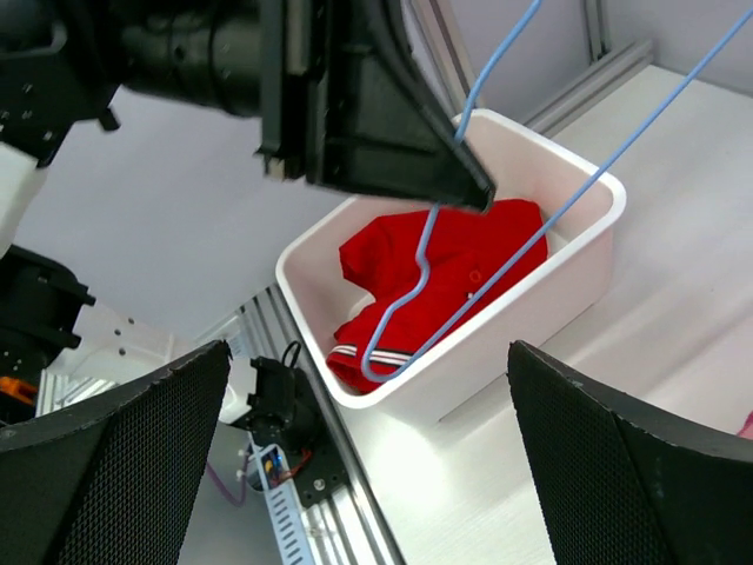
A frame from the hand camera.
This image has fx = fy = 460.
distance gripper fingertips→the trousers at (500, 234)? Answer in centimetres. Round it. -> 43 cm
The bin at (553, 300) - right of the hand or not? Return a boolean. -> true
